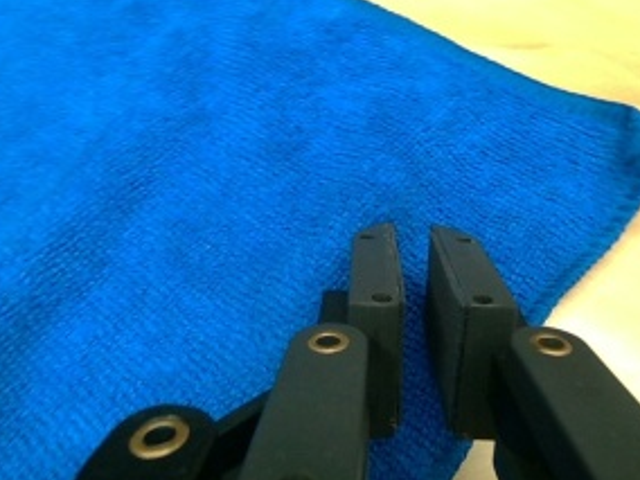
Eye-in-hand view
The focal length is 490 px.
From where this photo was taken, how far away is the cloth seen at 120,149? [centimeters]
The cloth seen at 120,149 lies at roughly 13.2cm from the camera.
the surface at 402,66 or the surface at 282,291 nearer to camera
Out of the surface at 402,66 and the surface at 282,291, closest to the camera is the surface at 282,291.
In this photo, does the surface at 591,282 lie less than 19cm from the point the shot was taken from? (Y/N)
Y
